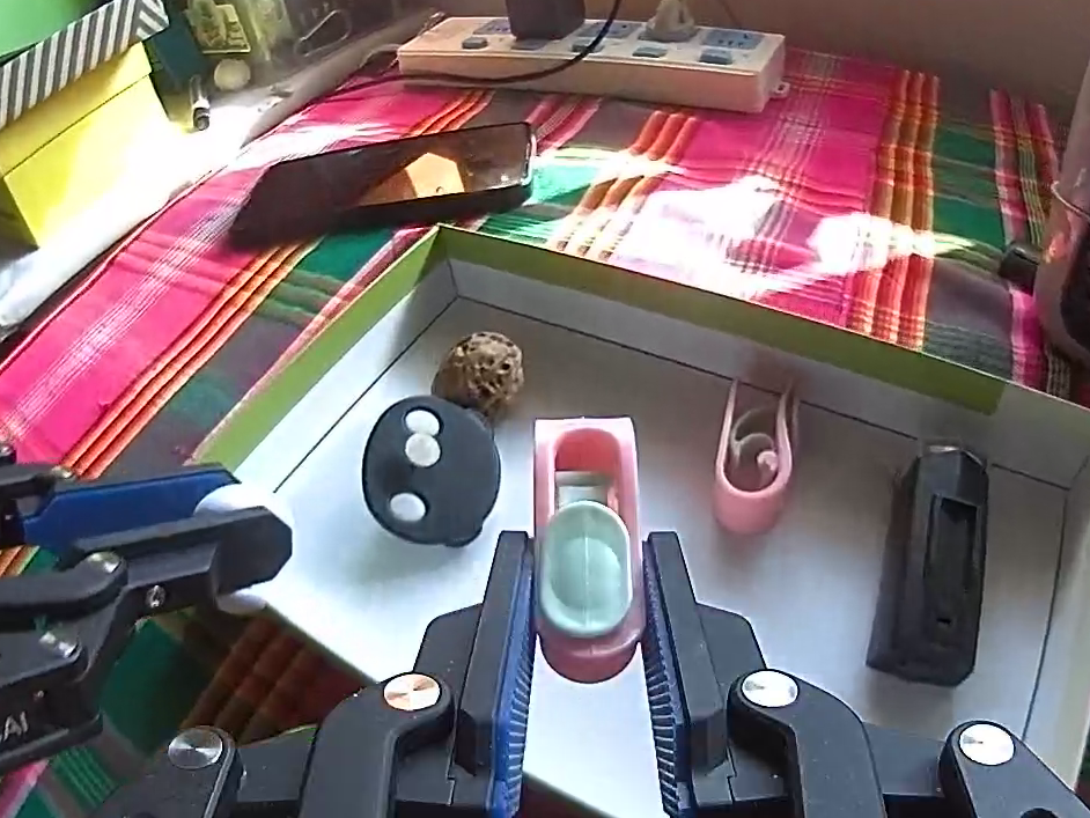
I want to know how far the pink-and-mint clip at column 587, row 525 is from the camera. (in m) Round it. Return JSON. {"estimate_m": 0.11}
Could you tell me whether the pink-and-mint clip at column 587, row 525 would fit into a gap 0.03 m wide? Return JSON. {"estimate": true}
